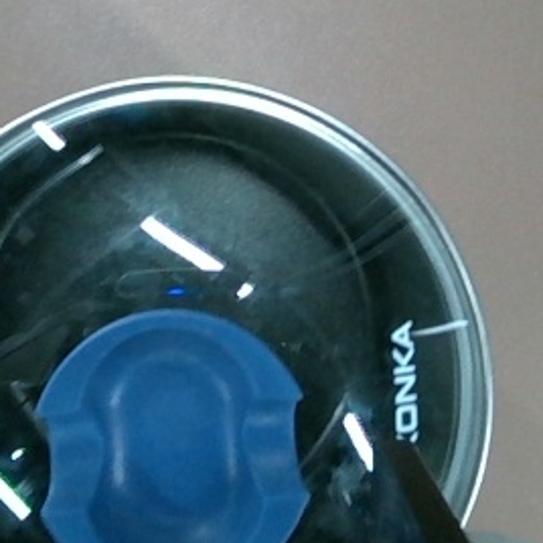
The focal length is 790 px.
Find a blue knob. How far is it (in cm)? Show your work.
Pixel: (169, 446)
Edge pixels: (51, 460), (298, 450)
Span in pixels = √((298 - 51)² + (460 - 450)²) = 247 px
Real span ≈ 5.2 cm
Depth = focal length · real span / span in pixels = 790 · 5.2 / 247 = 16.6 cm
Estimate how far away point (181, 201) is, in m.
0.248
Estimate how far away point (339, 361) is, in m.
0.246
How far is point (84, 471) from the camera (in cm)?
16.6
